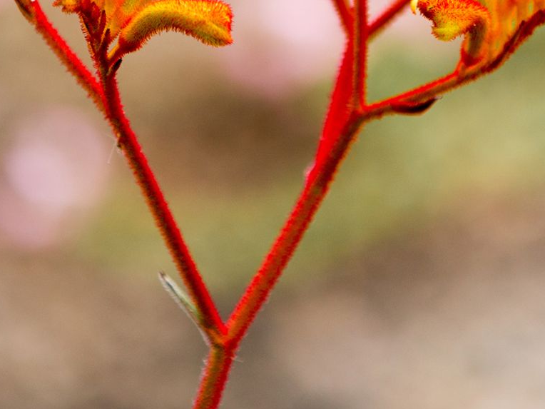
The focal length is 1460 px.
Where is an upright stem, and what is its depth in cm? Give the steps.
Location: (160, 212)
Endpoints: (103, 81), (220, 339)
Span in the image = sqrt((220 - 103)^2 + (339 - 81)^2) = 283 px
Actual span ≈ 4.9 cm
Distance = focal length * actual span / span in the image = 1460 * 4.9 / 283 = 25.3 cm
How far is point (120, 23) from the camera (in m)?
0.24
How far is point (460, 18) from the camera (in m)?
0.25
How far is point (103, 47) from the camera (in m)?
0.24
